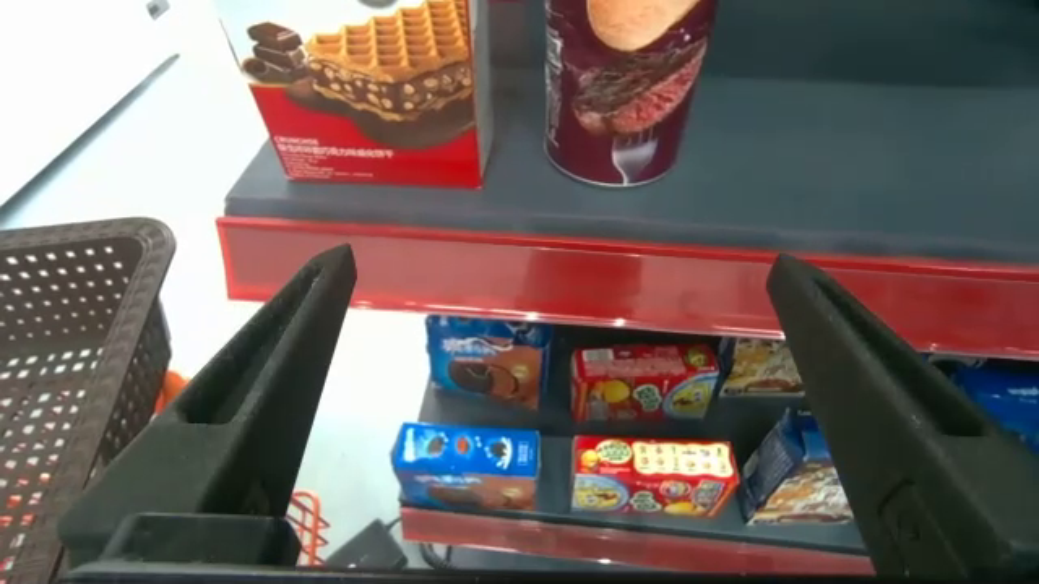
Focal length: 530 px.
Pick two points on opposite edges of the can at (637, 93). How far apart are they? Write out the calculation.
Physical span ≈ 5.9 cm
Endpoints: (547, 93), (692, 93)
Span in the image = 692 - 547 = 145 px
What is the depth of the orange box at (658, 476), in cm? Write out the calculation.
Physical span ≈ 14.2 cm
Endpoints: (576, 473), (738, 480)
Span in the image = sqrt((738 - 576)^2 + (480 - 473)^2) = 162 px
Depth = focal length * physical span / span in the image = 530 * 14.2 / 162 = 46.5 cm
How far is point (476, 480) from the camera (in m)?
0.48
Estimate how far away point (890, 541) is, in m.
0.08
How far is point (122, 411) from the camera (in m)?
0.26
